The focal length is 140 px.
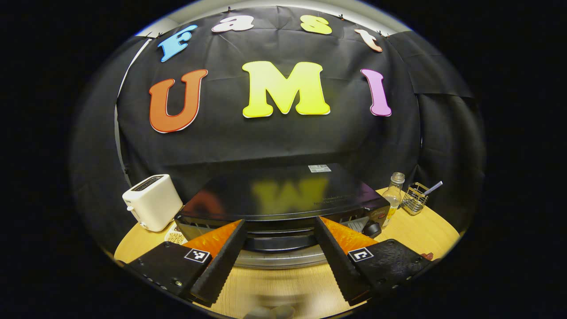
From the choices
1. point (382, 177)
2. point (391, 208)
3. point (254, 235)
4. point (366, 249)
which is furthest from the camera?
point (382, 177)

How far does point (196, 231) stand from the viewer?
14.8 centimetres

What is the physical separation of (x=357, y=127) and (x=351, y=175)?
37.9cm

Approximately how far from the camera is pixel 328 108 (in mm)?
494

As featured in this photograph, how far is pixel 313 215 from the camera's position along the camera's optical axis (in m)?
0.15

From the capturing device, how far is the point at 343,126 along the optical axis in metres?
0.51

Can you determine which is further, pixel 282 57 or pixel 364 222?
pixel 282 57

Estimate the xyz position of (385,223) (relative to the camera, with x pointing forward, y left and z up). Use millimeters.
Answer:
(262, -268, -179)

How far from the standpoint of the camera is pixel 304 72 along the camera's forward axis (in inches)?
18.02

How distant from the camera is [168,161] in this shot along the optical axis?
0.43 metres

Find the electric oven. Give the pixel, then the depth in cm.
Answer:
[283,204], 17.6 cm

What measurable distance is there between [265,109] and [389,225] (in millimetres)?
589

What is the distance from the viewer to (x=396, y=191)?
0.797 ft

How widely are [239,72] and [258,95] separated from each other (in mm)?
147

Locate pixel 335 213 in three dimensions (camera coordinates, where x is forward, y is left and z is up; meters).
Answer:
(0.149, -0.064, -0.069)

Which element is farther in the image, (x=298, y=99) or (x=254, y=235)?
(x=298, y=99)

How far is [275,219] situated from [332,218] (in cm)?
6.9

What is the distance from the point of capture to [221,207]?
0.17 metres
